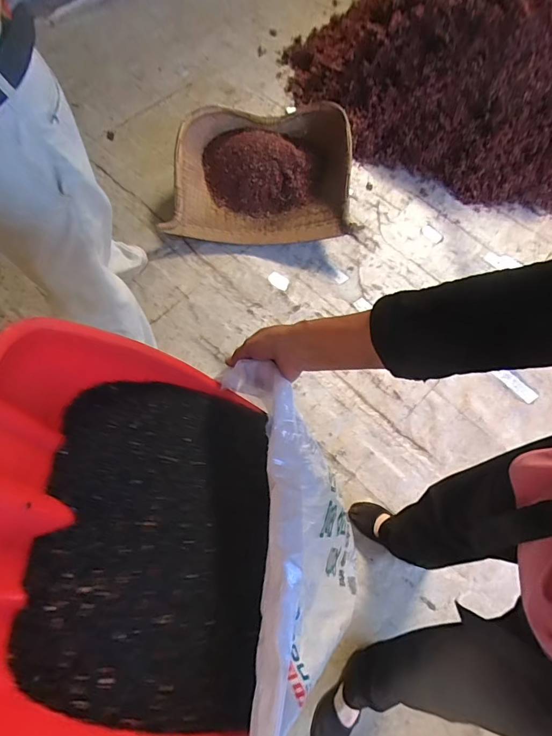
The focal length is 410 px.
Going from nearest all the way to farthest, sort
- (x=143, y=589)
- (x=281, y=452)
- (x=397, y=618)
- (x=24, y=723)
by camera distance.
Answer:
1. (x=24, y=723)
2. (x=143, y=589)
3. (x=281, y=452)
4. (x=397, y=618)

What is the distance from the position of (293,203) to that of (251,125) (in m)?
0.38

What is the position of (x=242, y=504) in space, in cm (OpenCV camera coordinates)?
(-4.1, 17.1, 51.1)

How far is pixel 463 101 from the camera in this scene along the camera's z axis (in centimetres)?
175.4

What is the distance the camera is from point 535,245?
5.337 ft

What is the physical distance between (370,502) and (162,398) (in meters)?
0.90

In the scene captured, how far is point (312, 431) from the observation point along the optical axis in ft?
4.21

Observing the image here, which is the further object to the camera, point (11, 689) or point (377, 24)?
point (377, 24)

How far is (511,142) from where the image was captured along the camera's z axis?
1710mm

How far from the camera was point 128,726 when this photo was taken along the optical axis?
1.213 feet

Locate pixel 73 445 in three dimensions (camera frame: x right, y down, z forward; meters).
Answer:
(-0.215, 0.082, 0.432)

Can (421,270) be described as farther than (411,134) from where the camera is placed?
No

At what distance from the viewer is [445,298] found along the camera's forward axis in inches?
14.76

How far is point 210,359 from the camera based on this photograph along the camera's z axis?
1368 millimetres

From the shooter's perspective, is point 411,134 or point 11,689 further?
point 411,134

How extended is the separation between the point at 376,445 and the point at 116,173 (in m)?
1.54

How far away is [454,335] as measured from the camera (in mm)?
375

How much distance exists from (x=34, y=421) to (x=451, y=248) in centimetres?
162.1

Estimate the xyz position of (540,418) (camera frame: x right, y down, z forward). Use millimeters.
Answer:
(838, 159, 1288)

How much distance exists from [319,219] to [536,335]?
1311 mm

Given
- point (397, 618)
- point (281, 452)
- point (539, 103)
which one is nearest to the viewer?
point (281, 452)

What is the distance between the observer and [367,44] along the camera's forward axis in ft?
5.80

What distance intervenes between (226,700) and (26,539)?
0.27m
